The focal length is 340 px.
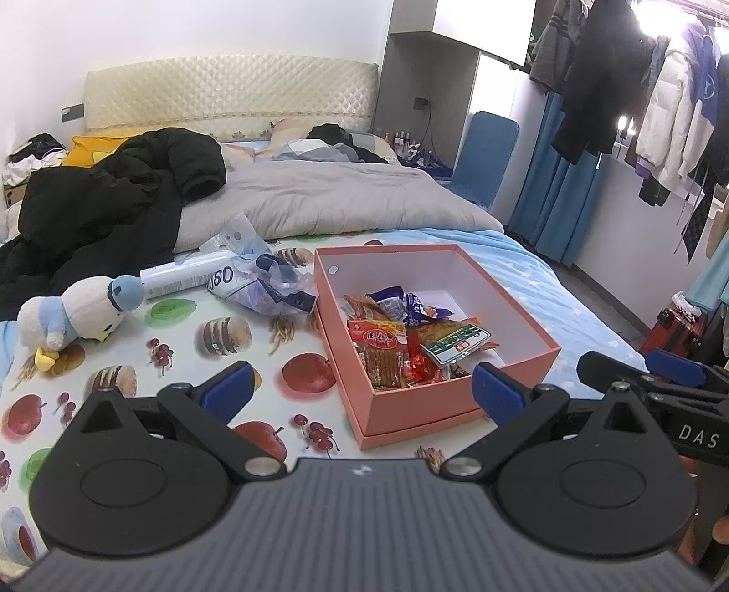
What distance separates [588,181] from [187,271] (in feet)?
7.660

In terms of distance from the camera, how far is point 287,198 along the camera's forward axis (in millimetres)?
878

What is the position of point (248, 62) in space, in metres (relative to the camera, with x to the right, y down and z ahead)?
(-0.657, -1.268, 1.545)

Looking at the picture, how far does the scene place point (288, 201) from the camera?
2.865 ft

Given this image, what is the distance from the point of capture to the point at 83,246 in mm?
554

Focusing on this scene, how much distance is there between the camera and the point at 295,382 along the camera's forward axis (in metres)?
0.495

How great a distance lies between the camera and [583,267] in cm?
214.9

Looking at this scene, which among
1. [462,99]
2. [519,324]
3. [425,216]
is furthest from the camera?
[462,99]

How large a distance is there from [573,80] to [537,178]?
51.82 inches

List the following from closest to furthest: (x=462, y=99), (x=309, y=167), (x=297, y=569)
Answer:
(x=297, y=569) → (x=309, y=167) → (x=462, y=99)

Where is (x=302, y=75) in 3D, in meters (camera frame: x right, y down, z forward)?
(-0.364, -1.237, 1.710)

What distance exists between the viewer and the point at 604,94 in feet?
3.178

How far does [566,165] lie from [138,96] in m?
2.743

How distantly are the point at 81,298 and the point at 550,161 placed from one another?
2645mm

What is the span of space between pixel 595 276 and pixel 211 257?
244.2cm

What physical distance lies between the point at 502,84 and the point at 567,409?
7.422 feet

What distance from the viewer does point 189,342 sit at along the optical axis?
0.517m

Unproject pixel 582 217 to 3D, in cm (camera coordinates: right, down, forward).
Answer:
(151.7, -47.3, 199.0)

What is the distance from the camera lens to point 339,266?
25.21 inches

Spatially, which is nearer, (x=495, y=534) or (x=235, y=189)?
(x=495, y=534)

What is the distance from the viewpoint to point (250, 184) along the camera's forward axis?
0.894 metres

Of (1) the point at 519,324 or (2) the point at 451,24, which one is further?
(2) the point at 451,24
